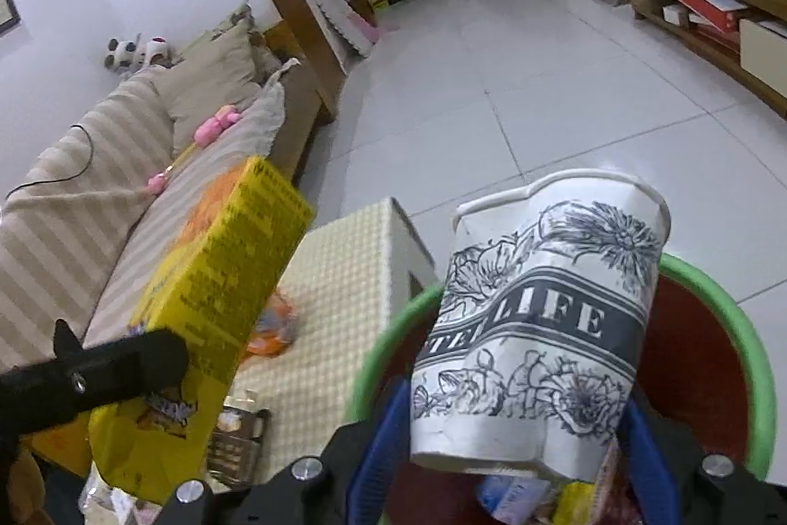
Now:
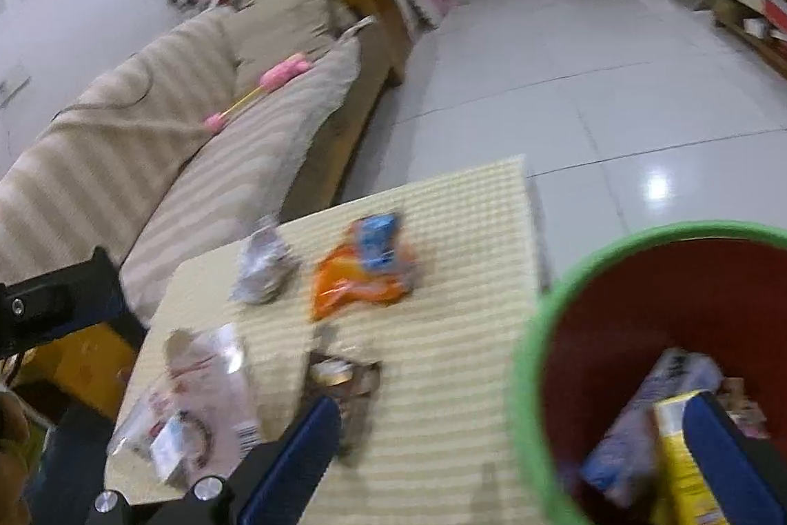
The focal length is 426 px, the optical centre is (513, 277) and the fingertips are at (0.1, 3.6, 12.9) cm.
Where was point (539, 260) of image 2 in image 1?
[393, 301]
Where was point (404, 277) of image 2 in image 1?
[282, 331]
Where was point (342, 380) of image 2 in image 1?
[235, 428]
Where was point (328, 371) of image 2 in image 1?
[226, 420]
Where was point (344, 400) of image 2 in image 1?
[238, 445]
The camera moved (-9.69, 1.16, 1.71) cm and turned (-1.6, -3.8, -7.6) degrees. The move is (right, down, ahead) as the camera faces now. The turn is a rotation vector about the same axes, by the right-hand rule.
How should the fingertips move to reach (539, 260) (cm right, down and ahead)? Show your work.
In image 1: (393, 301)
Lens distortion: small
Corrected for the turn = (393, 301) rotated by (1.6, 3.8, 7.6) degrees = (422, 275)
Shift in x = 422 - 539 = -117 px
Pixels from centre = 422 - 513 = -91 px
Depth = (focal length * move right - pixels from centre * move ahead) / shift = (426 * (-9.69) - (-91) * 1.71) / (-117) = (-4127.94 - (-155.61)) / (-117) = -3972.33 / (-117) = 34.0 cm
Right of the camera = (x - centre x) * depth / focal length = (539 - 513) * 34.0 / 426 = 2.1 cm
Down from the camera = (y - centre y) * depth / focal length = (260 - 277) * 34.0 / 426 = -1.4 cm
From the fingertips = (right, down, depth) - fingertips = (2.1, -1.4, 34.0) - (0.1, 3.6, 12.9) = (2.0, -5.0, 21.1) cm
Between the fingers? no
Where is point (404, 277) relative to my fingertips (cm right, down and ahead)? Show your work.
In image 1: (282, 331)
Lens distortion: too large to triangulate
Depth by eye ~ 32.4 cm
Right of the camera = (x - centre x) * depth / focal length = (404 - 513) * 32.4 / 426 = -8.3 cm
Down from the camera = (y - centre y) * depth / focal length = (277 - 277) * 32.4 / 426 = 0.0 cm
From the fingertips = (right, down, depth) - fingertips = (-8.3, 0.0, 32.4) - (0.1, 3.6, 12.9) = (-8.4, -3.6, 19.5) cm
Between the fingers? no
